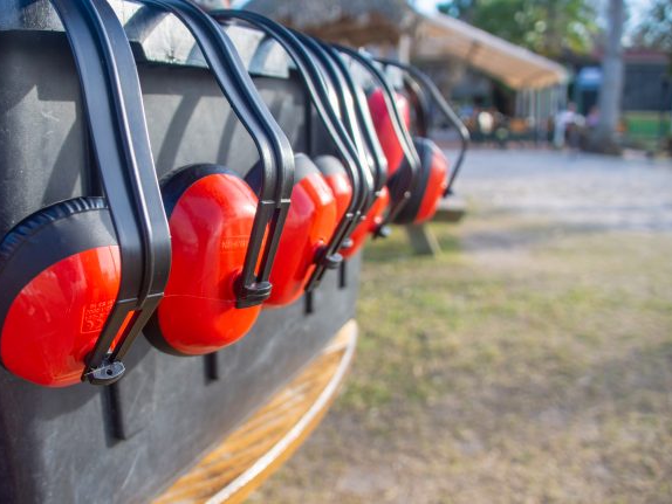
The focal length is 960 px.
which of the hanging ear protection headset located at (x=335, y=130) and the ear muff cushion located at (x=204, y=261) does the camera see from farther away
hanging ear protection headset
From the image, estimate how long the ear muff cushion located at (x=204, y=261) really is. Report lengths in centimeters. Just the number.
10.2
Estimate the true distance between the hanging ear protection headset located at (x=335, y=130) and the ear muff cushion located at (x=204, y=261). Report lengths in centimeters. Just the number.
15.1
